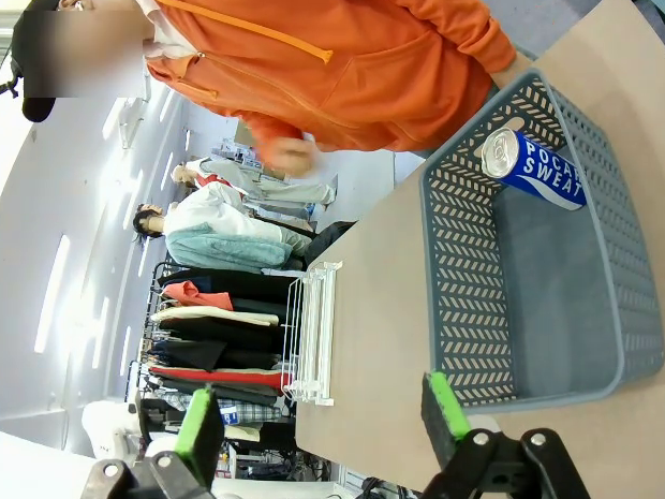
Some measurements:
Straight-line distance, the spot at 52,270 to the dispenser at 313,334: 298 centimeters.
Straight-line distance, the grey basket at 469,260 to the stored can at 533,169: 16 centimeters.
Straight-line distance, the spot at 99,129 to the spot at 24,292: 184 centimeters.
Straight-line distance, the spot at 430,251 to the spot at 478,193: 14 centimeters.
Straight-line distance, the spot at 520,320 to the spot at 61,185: 365 centimeters.
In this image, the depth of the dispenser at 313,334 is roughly 114 centimeters.
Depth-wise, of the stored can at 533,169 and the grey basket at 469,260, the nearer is the stored can.
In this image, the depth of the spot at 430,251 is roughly 45 centimeters.
